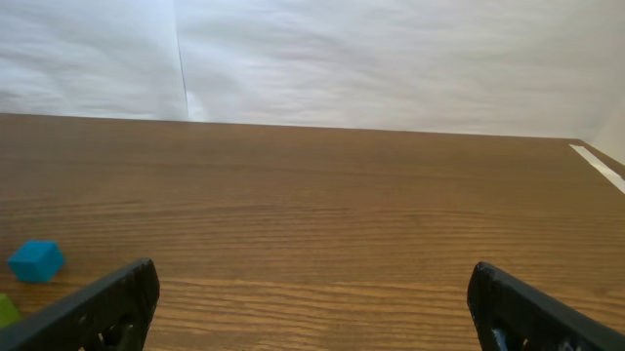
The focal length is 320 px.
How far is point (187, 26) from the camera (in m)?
0.54
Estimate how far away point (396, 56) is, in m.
0.57
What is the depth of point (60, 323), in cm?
6.4
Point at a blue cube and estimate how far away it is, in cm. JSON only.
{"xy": [36, 260], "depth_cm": 28.9}
